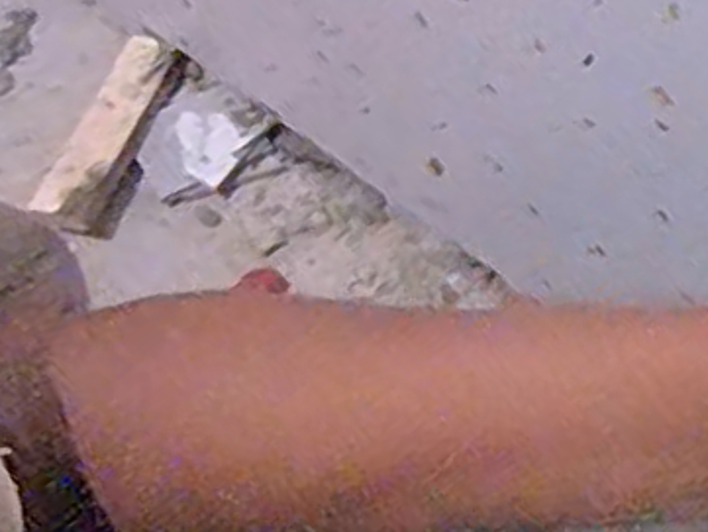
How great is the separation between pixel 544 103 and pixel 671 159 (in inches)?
3.55

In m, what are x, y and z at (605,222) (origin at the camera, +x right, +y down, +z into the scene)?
(0.147, -0.026, 0.634)

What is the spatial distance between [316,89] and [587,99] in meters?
0.299

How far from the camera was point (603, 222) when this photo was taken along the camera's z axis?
2.085ft

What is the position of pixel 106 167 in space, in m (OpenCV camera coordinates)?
(-0.200, -0.082, 0.968)

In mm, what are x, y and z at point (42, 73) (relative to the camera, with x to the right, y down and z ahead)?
(-276, -175, 1066)

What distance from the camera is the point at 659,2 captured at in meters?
0.475

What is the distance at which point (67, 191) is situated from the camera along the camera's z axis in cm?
95.7

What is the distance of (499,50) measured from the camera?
59.8 centimetres

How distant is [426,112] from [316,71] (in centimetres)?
11.7

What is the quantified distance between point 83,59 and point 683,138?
0.694 meters

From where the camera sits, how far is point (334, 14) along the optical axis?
0.716m

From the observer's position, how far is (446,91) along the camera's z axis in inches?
26.76

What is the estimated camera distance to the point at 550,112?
61.5 cm

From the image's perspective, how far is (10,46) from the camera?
108.3 centimetres

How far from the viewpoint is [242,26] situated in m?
0.846
